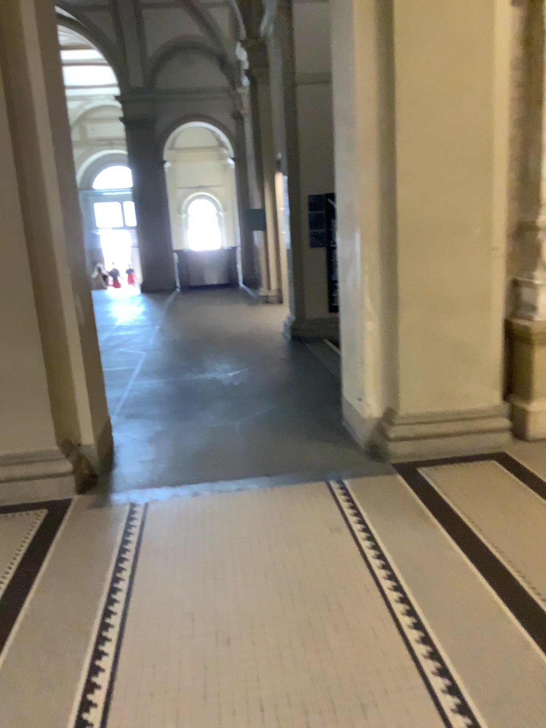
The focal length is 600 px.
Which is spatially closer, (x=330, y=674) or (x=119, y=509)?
(x=330, y=674)

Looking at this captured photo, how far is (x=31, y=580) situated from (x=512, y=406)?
3.01 metres

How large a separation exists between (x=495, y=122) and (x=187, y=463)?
2832 mm

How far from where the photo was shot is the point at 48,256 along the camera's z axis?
11.0ft

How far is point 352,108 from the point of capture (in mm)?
3543

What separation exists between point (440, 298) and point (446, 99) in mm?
1117

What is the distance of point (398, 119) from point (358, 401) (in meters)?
1.77

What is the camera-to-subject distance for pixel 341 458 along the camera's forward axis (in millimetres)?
3939

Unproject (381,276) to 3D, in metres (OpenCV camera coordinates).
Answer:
(0.68, -0.50, 3.73)

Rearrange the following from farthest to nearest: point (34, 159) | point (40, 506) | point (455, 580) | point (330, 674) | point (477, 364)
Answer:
point (477, 364) → point (40, 506) → point (34, 159) → point (455, 580) → point (330, 674)

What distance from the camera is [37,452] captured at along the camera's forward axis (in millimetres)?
3555

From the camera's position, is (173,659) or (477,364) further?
(477,364)

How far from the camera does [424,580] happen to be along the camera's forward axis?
98.2 inches

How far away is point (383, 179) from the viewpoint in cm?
363

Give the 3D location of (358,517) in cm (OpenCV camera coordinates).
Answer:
(44, 82, 305)

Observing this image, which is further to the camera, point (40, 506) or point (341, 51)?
point (341, 51)

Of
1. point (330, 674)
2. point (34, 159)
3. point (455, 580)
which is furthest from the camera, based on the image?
point (34, 159)

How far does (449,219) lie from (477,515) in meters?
1.67

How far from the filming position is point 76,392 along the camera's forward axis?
3674mm

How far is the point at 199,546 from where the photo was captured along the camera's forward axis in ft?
9.48

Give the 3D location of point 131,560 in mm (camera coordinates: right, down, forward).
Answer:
(-660, 956, 2814)

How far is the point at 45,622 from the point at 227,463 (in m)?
1.69

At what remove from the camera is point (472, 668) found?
199 centimetres
